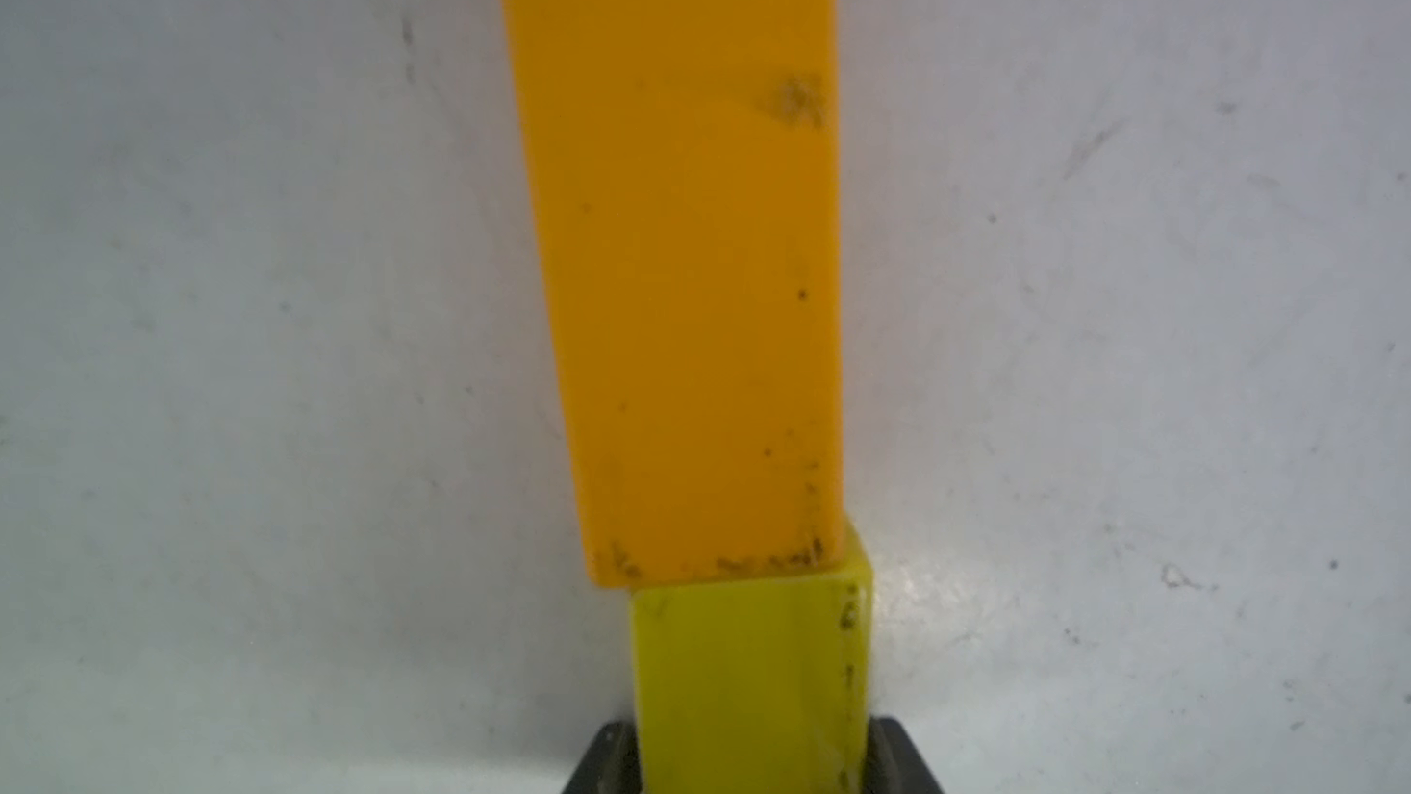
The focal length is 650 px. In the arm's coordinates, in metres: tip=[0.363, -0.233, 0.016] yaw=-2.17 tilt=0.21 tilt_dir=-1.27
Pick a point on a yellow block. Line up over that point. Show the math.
Yellow block: pixel (749, 656)
Spot straight below the gripper: (735, 748)
Error right in the picture: about 0.000 m
Error up in the picture: about 0.028 m
Picture right, in the arm's axes = (cos(yaw), sin(yaw)) = (cos(-2.17), sin(-2.17)) = (-0.564, -0.826)
Picture up, in the arm's axes = (-sin(yaw), cos(yaw)) = (0.826, -0.564)
Move = error right * picture right + error up * picture up = 0.000 * (-0.564, -0.826) + 0.028 * (0.826, -0.564) = (0.023, -0.016) m
Target = tip + move = (0.363, -0.233) + (0.023, -0.016) = (0.386, -0.249) m
Distance to move = sqrt(0.023^2 + (-0.016)^2) = 0.028 m
Lined up to begin with (within 0.02 m)? 0.028 >= 0.02, so no
